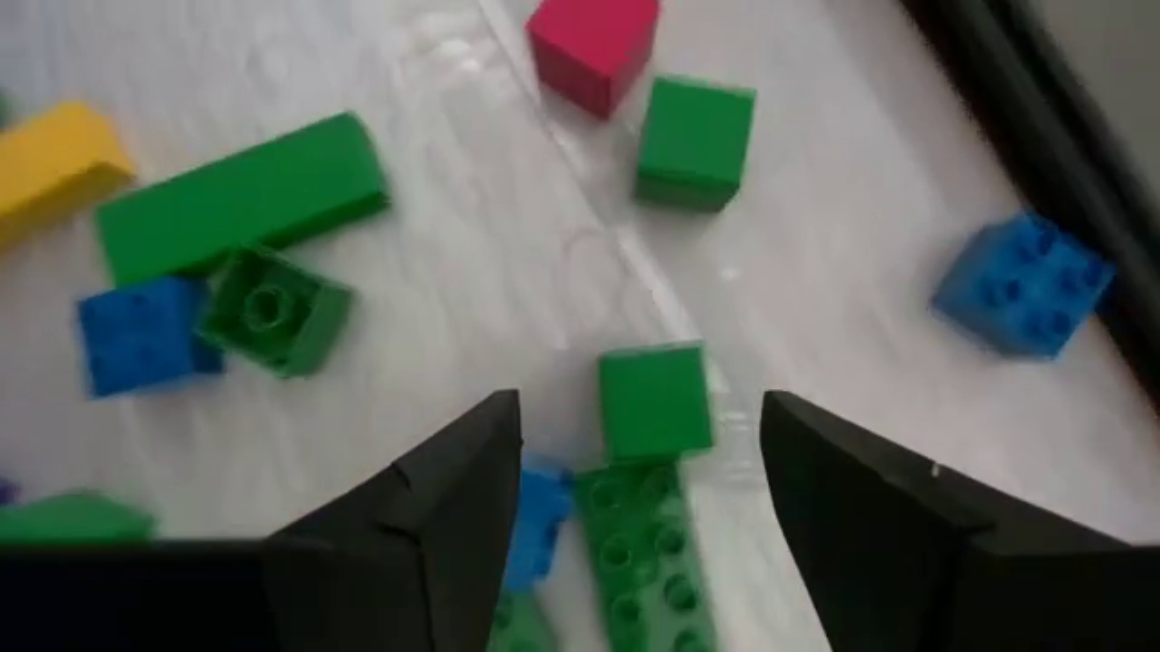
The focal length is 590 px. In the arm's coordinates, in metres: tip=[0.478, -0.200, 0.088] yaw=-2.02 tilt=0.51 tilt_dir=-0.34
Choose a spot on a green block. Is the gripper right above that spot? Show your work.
Green block: pixel (272, 196)
Going straight down, the gripper lands at: (630, 425)
Error right in the picture ≈ -0.112 m
Error up in the picture ≈ 0.070 m
Picture right, in the arm's axes = (cos(yaw), sin(yaw)) = (cos(-2.02), sin(-2.02)) = (-0.434, -0.901)
Picture up, in the arm's axes = (-sin(yaw), cos(yaw)) = (0.901, -0.434)
Move = error right * picture right + error up * picture up = -0.112 * (-0.434, -0.901) + 0.070 * (0.901, -0.434) = (0.112, 0.071) m
New position = tip + move = (0.478, -0.200) + (0.112, 0.071) = (0.590, -0.129) m
Length of the move = sqrt(0.112^2 + 0.071^2) = 0.133 m
Lined up (within 0.02 m)? 0.133 >= 0.02, so no
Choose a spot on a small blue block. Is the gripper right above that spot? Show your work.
Small blue block: pixel (1024, 283)
Going straight down, the gripper lands at: (630, 425)
Error right in the picture ≈ 0.116 m
Error up in the picture ≈ 0.041 m
Picture right, in the arm's axes = (cos(yaw), sin(yaw)) = (cos(-2.02), sin(-2.02)) = (-0.434, -0.901)
Picture up, in the arm's axes = (-sin(yaw), cos(yaw)) = (0.901, -0.434)
Move = error right * picture right + error up * picture up = 0.116 * (-0.434, -0.901) + 0.041 * (0.901, -0.434) = (-0.013, -0.122) m
New position = tip + move = (0.478, -0.200) + (-0.013, -0.122) = (0.465, -0.322) m
Length of the move = sqrt((-0.013)^2 + (-0.122)^2) = 0.123 m
Lined up (within 0.02 m)? 0.123 >= 0.02, so no
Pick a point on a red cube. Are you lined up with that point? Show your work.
Red cube: pixel (589, 35)
Going straight down, the gripper lands at: (630, 425)
Error right in the picture ≈ -0.011 m
Error up in the picture ≈ 0.111 m
Picture right, in the arm's axes = (cos(yaw), sin(yaw)) = (cos(-2.02), sin(-2.02)) = (-0.434, -0.901)
Picture up, in the arm's axes = (-sin(yaw), cos(yaw)) = (0.901, -0.434)
Move = error right * picture right + error up * picture up = -0.011 * (-0.434, -0.901) + 0.111 * (0.901, -0.434) = (0.105, -0.038) m
New position = tip + move = (0.478, -0.200) + (0.105, -0.038) = (0.583, -0.238) m
Length of the move = sqrt(0.105^2 + (-0.038)^2) = 0.112 m
Lined up (within 0.02 m)? 0.112 >= 0.02, so no
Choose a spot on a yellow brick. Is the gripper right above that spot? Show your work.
Yellow brick: pixel (66, 163)
Going straight down, the gripper lands at: (630, 425)
Error right in the picture ≈ -0.183 m
Error up in the picture ≈ 0.083 m
Picture right, in the arm's axes = (cos(yaw), sin(yaw)) = (cos(-2.02), sin(-2.02)) = (-0.434, -0.901)
Picture up, in the arm's axes = (-sin(yaw), cos(yaw)) = (0.901, -0.434)
Move = error right * picture right + error up * picture up = -0.183 * (-0.434, -0.901) + 0.083 * (0.901, -0.434) = (0.154, 0.129) m
New position = tip + move = (0.478, -0.200) + (0.154, 0.129) = (0.632, -0.071) m
Length of the move = sqrt(0.154^2 + 0.129^2) = 0.201 m
Lined up (within 0.02 m)? 0.201 >= 0.02, so no
